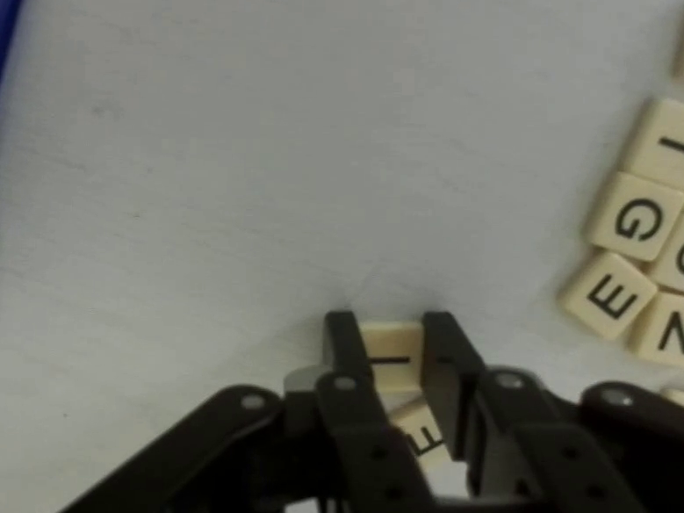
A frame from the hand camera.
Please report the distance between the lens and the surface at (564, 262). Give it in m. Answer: roughly 0.173 m
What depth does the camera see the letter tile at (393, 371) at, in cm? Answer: roughly 17.2 cm
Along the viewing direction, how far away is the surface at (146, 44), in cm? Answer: roughly 14.6 cm
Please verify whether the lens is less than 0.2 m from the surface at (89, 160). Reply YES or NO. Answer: YES
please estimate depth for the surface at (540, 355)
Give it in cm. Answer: roughly 18.0 cm
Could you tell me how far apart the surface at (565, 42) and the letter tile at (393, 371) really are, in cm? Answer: roughly 9.0 cm
